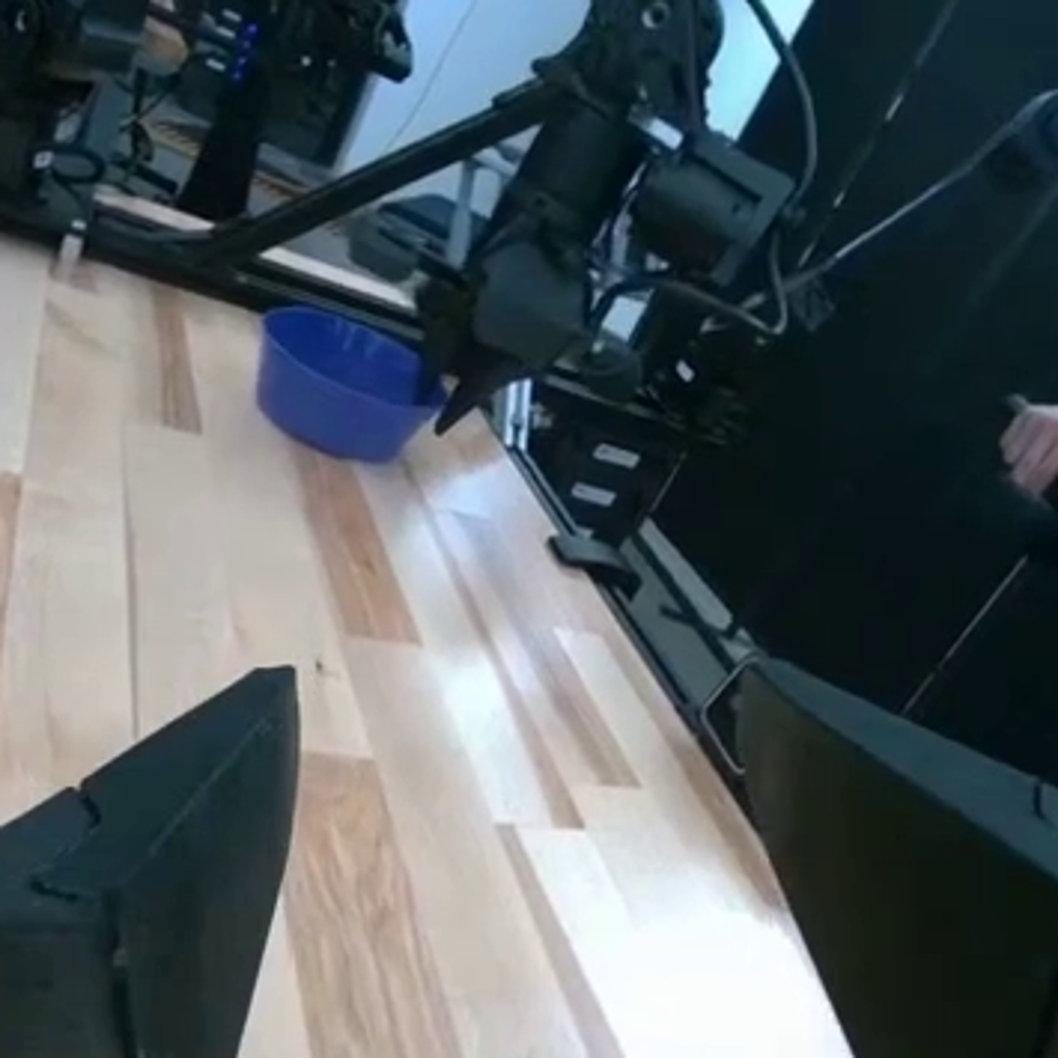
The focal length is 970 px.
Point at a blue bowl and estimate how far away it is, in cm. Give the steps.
Position in the image: (347, 397)
Endpoints: (264, 349), (419, 426)
Apparent size = sqrt((419 - 264)**2 + (426 - 349)**2) = 173 px
True size ~ 10.0 cm
Distance from the camera = focal length * true size / apparent size = 970 * 10.0 / 173 = 56.1 cm
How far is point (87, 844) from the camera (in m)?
0.07
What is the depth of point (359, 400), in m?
0.55
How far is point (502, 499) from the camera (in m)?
0.63
